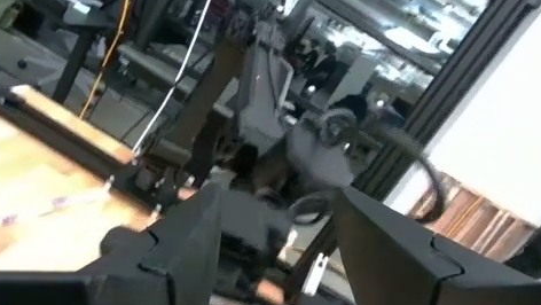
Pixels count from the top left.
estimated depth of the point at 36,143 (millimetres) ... 696
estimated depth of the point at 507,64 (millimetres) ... 3242
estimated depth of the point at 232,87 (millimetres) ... 616
